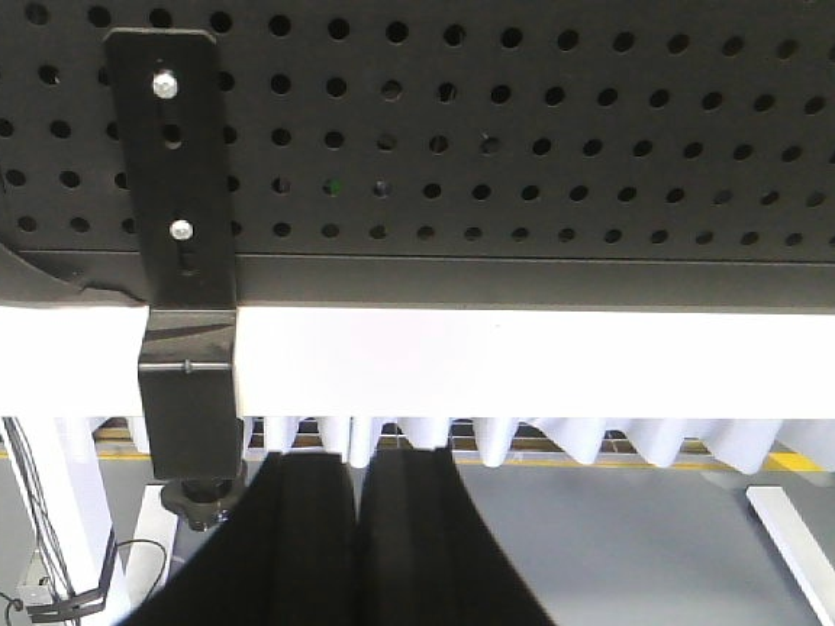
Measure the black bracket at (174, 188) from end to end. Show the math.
True span ≈ 14.9 cm
Edges: (159, 31), (204, 478)
Span in the image = √((204 − 159)² + (478 − 31)²) = 449 px
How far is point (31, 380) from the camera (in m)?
0.241
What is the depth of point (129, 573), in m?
1.078
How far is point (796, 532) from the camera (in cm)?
122.1
